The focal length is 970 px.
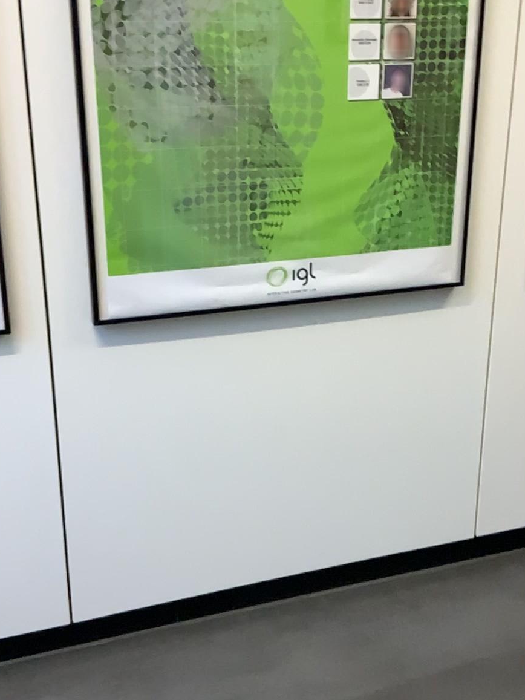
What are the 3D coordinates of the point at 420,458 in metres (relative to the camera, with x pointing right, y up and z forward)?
(0.42, -0.29, 2.56)

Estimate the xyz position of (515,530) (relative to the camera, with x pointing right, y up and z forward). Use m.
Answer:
(0.73, -0.52, 2.76)

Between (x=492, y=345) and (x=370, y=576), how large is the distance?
2.35 feet

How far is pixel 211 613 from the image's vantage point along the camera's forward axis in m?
2.51

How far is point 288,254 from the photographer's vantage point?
2.21 metres

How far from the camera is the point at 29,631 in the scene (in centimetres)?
236

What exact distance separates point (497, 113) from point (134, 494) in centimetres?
126

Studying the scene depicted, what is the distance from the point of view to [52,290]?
2090 mm

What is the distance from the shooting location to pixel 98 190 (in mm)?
2031

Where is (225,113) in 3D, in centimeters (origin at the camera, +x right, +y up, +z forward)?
(-8, 50, 205)

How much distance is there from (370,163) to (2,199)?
32.0 inches

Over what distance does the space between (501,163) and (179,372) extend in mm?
929

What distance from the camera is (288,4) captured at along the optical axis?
2.01 meters

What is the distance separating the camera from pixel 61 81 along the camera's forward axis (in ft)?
6.38

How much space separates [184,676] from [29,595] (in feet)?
1.35

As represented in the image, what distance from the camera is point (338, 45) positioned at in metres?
2.08

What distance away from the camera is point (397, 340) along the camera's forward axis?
2.41 meters
